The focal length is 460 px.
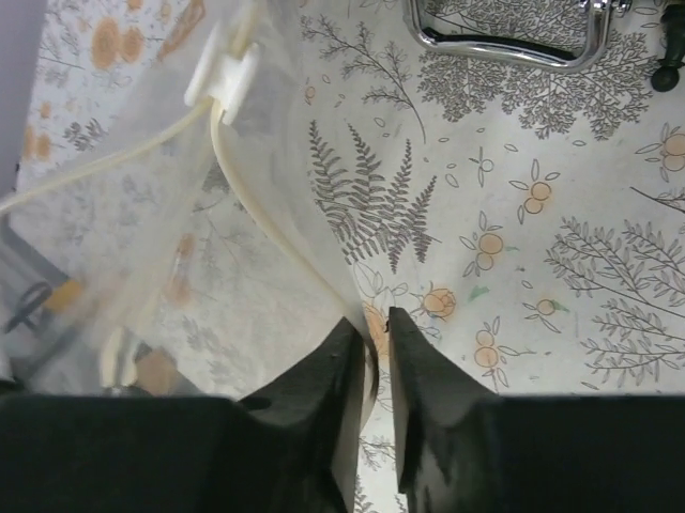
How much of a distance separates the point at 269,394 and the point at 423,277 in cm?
19.2

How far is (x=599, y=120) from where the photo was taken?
210 millimetres

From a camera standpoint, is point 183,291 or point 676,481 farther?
point 183,291

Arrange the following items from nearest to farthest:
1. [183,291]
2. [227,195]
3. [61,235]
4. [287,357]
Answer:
[287,357]
[227,195]
[183,291]
[61,235]

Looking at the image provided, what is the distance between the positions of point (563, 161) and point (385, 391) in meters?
0.16

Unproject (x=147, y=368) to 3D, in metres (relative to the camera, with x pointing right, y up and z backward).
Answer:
(-0.167, -0.097, -0.411)

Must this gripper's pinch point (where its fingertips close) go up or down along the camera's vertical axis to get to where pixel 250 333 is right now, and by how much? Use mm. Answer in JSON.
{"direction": "down", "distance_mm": 36}

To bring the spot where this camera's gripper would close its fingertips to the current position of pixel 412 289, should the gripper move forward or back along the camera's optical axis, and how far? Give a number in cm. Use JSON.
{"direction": "forward", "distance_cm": 11.8}

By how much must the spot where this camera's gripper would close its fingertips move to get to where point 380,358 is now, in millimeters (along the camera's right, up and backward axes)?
(12, -42, -131)

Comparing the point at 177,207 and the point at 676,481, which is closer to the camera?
the point at 676,481

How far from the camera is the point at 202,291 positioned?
36.9cm

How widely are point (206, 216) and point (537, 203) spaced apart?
24.6 centimetres

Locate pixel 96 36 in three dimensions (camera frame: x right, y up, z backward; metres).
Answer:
(-0.227, 0.204, -0.447)

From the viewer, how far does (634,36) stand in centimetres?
20.1

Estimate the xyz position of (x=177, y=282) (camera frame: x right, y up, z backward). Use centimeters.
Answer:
(-13.3, -2.1, -38.7)

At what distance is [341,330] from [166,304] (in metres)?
0.31

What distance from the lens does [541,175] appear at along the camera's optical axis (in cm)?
22.6

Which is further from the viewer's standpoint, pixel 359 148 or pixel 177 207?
pixel 177 207

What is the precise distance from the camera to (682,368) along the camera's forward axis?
19.2 centimetres

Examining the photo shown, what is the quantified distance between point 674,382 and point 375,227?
0.565 feet

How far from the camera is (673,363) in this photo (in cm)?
19.4

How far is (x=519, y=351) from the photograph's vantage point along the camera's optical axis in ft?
0.76

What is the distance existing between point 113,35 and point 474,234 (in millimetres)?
382

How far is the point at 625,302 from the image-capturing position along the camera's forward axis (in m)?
0.20

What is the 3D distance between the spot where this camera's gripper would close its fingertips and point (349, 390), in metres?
0.05

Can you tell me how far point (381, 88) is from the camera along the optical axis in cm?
27.7

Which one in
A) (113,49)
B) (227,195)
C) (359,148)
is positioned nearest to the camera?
(359,148)
